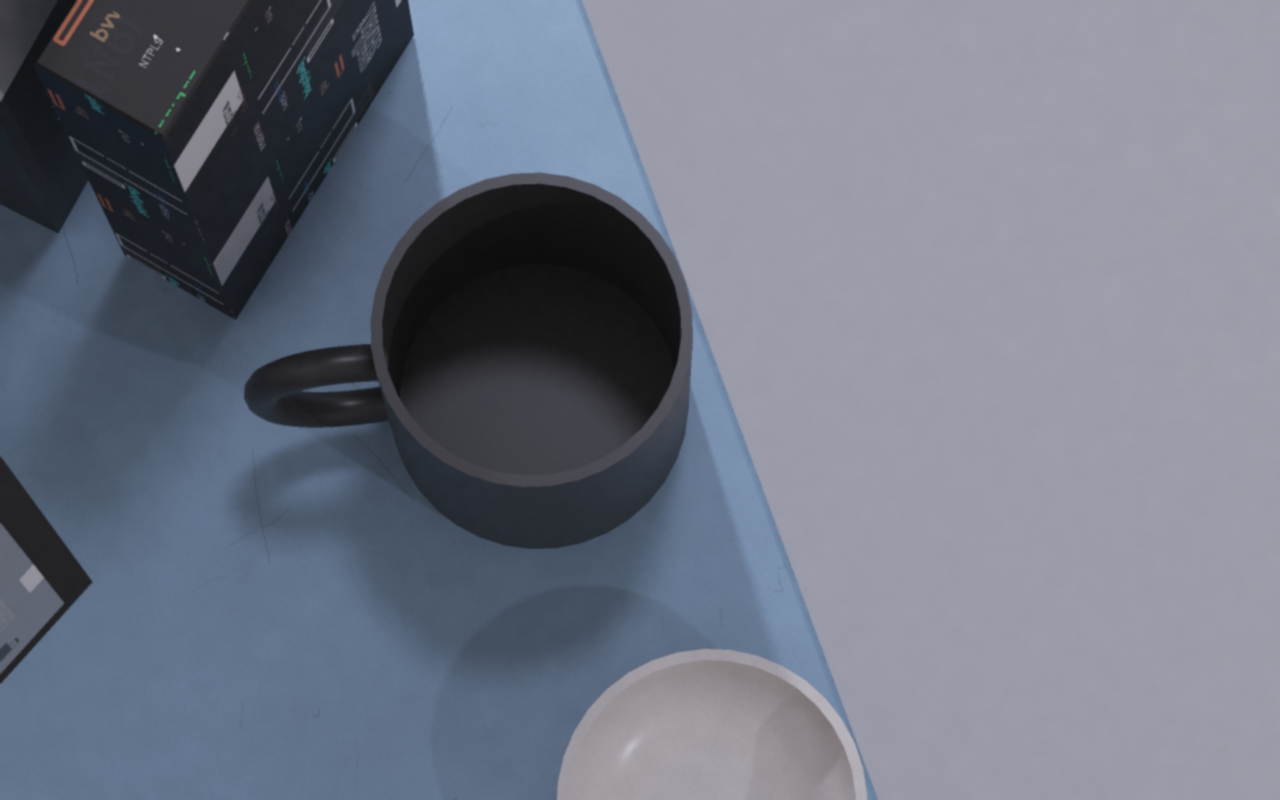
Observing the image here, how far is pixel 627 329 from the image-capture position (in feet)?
3.931

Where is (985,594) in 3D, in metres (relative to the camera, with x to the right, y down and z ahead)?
(0.166, 0.093, 2.053)

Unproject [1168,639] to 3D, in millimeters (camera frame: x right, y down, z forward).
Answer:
(253, 115, 2048)

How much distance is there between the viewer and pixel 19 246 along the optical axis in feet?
3.960

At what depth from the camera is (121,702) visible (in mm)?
1180

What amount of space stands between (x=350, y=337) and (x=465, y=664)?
0.098 m

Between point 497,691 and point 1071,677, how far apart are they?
89.9 centimetres

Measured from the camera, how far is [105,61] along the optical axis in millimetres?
1021

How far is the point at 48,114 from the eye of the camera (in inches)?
44.73

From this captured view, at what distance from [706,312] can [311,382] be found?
970 millimetres

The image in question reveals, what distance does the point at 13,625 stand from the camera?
1.023 meters

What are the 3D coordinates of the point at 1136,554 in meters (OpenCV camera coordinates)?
(0.238, 0.074, 2.057)

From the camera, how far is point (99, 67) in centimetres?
102.1

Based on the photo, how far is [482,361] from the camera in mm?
1196

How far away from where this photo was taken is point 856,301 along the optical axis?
2083mm

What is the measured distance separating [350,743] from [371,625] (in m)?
0.033

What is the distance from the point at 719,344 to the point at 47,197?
925mm

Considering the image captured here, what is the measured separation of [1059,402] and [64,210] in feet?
3.105
